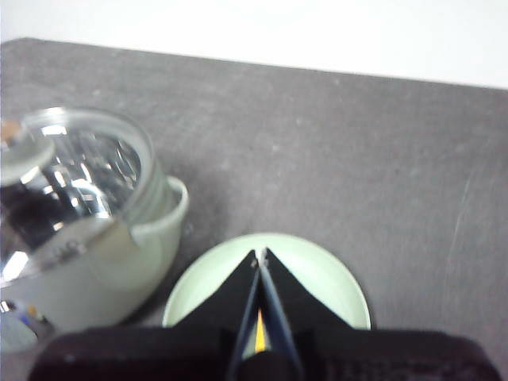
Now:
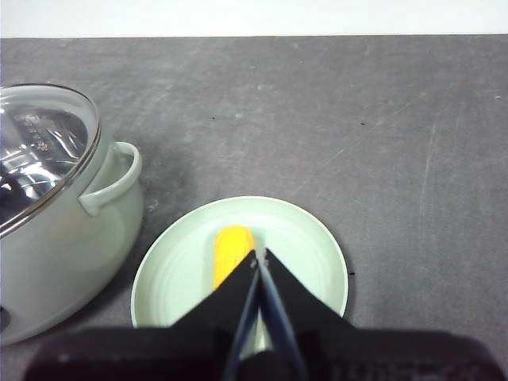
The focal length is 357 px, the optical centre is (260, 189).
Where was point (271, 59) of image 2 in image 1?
[312, 93]
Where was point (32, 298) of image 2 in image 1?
[76, 316]
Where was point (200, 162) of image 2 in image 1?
[235, 191]
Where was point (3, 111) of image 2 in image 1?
[64, 129]
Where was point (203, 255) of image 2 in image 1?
hidden
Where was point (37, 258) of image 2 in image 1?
[88, 281]
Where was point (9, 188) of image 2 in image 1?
[57, 197]
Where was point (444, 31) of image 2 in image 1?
[486, 83]
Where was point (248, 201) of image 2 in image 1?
[280, 239]
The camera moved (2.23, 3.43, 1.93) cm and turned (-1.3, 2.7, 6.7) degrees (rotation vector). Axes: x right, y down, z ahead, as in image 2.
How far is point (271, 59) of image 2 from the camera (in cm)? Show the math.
Match in image 1: (312, 93)
Lens distortion: small
Corrected for the turn = (312, 93) rotated by (1.3, -2.7, -6.7) degrees = (283, 80)
Shift in y = 80 − 59 = 21 px
Pixels from centre = 80 − 189 = -109 px
Depth = (focal length × move down − pixels from centre × move ahead) ÷ shift = (357 × 3.43 − (-109) × 1.93) ÷ 21 = (1224.51 − (-210.37)) ÷ 21 = 1434.88 ÷ 21 = 68.3 cm
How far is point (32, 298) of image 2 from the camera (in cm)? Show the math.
Match in image 1: (76, 316)
Lens distortion: small
Corrected for the turn = (76, 316) rotated by (1.3, -2.7, -6.7) degrees = (72, 332)
Shift in x = 72 − 32 = 40 px
Pixels from centre = 72 − 260 = -188 px
Depth = (focal length × move right − pixels from centre × move ahead) ÷ shift = (357 × 2.23 − (-188) × 1.93) ÷ 40 = (796.11 − (-362.84)) ÷ 40 = 1158.95 ÷ 40 = 29.0 cm
